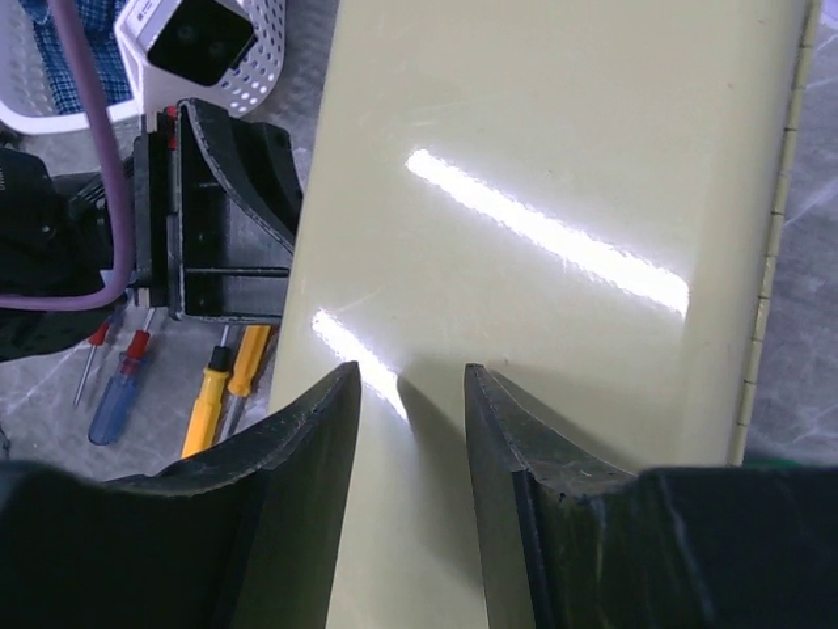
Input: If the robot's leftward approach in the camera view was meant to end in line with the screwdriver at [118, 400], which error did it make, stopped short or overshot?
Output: stopped short
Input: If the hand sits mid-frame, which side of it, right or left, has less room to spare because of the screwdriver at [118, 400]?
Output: left
